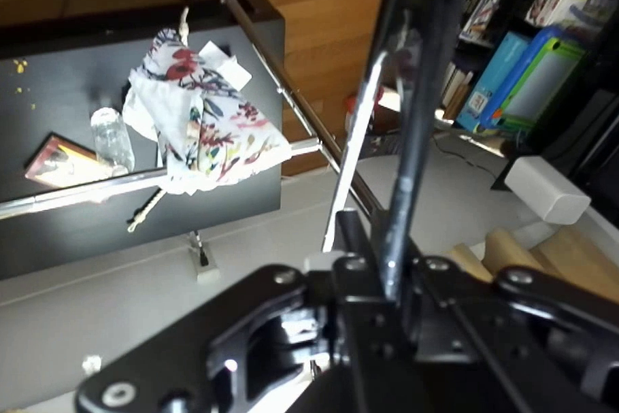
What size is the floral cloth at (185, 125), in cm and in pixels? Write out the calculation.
Actual span ≈ 22.7 cm
Opposite edges: (130, 73), (242, 179)
Span in the image = √((242 − 130)² + (179 − 73)²) = 154 px
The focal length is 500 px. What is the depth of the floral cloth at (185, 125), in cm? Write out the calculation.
Distance from the camera = focal length × actual span ÷ span in the image = 500 × 22.7 ÷ 154 = 73.7 cm
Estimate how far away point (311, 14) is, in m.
1.571
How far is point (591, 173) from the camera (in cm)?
144.7
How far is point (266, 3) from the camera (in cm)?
107.3
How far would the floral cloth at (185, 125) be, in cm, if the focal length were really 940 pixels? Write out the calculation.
Distance from the camera = focal length × actual span ÷ span in the image = 940 × 22.7 ÷ 154 = 138.6 cm
